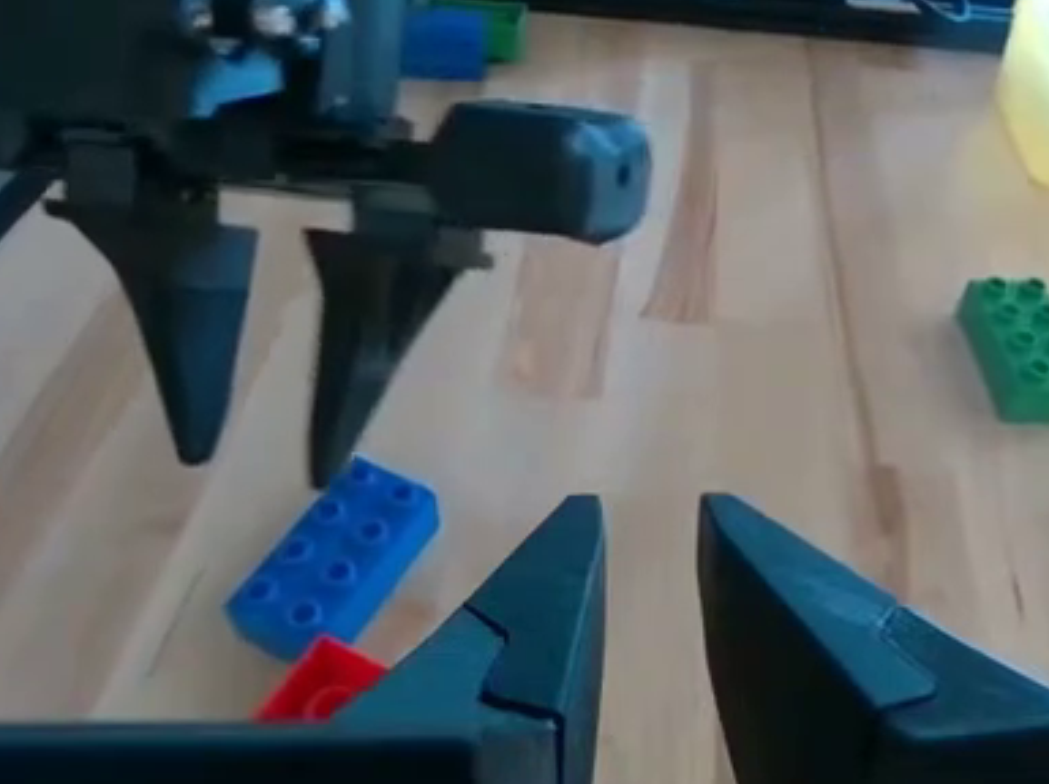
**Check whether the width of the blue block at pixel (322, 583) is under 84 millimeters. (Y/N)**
Y

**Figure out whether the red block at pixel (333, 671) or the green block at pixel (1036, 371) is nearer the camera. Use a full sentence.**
Of the green block at pixel (1036, 371) and the red block at pixel (333, 671), the shallower in depth is the red block.

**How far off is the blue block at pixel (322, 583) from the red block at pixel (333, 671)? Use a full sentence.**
The segment joining the red block at pixel (333, 671) and the blue block at pixel (322, 583) has a length of 2.8 centimeters.

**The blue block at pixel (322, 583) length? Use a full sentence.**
Tip to tip, the blue block at pixel (322, 583) measures about 6.5 centimeters.

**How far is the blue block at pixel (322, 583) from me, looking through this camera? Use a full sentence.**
The blue block at pixel (322, 583) lies at roughly 25.9 centimeters from the camera.

